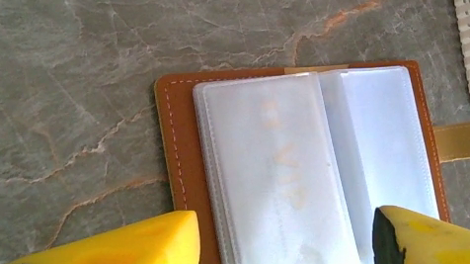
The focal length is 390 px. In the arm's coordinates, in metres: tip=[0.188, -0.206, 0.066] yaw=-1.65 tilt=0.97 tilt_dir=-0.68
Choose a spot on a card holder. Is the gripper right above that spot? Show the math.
Card holder: at (304, 172)
Spot straight below the gripper: (184, 220)
Offset right in the image ≈ 0.045 m
Offset up in the image ≈ 0.018 m
Image right, in the arm's axes = (cos(yaw), sin(yaw)) = (cos(-1.65), sin(-1.65)) = (-0.079, -0.997)
Image up, in the arm's axes = (-sin(yaw), cos(yaw)) = (0.997, -0.079)
Move = offset right × image right + offset up × image up = 0.045 × (-0.079, -0.997) + 0.018 × (0.997, -0.079) = (0.014, -0.046) m
Target = tip + move = (0.188, -0.206) + (0.014, -0.046) = (0.202, -0.252) m
Distance to move = √(0.014² + (-0.046)²) = 0.048 m
Lined up (within 0.02 m)? 0.048 ≥ 0.02, so no
